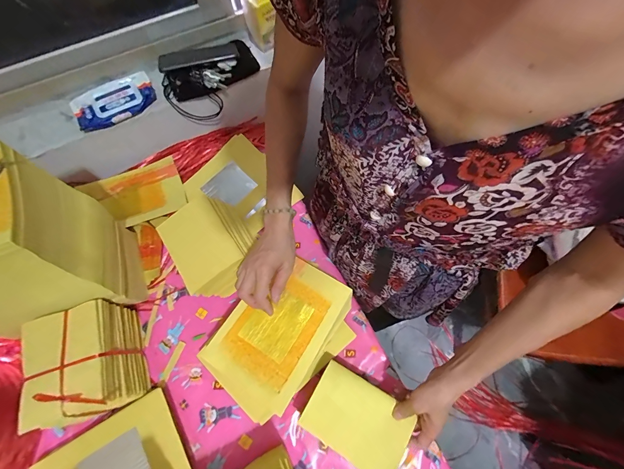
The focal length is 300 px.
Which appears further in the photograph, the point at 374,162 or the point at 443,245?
the point at 443,245

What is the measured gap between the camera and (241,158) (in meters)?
0.728

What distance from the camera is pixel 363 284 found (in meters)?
0.567

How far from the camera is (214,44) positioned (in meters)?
0.666

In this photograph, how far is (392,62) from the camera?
0.706 feet

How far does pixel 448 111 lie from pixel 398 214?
11.9cm

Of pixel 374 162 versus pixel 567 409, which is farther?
pixel 567 409

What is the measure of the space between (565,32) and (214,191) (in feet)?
2.200

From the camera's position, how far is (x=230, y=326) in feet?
1.696

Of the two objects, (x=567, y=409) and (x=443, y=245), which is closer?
(x=443, y=245)

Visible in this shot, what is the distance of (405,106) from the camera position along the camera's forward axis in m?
0.229

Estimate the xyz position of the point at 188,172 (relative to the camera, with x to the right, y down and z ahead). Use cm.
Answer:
(-29.9, -15.1, 72.1)

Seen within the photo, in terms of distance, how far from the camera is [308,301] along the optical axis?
523mm

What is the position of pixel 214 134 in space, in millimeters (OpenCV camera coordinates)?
(-247, -253, 754)

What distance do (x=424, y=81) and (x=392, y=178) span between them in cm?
9.1

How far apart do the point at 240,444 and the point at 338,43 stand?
62.0 cm

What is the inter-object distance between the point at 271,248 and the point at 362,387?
287mm

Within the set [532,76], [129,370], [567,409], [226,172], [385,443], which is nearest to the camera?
[532,76]

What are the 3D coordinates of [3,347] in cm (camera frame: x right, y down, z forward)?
(-61.1, 22.4, 59.2)

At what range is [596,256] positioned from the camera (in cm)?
31.7

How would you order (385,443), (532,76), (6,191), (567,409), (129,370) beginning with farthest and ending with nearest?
(567,409) > (129,370) > (385,443) > (6,191) > (532,76)

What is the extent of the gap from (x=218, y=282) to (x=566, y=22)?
548 mm

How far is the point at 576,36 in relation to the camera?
14.3 centimetres
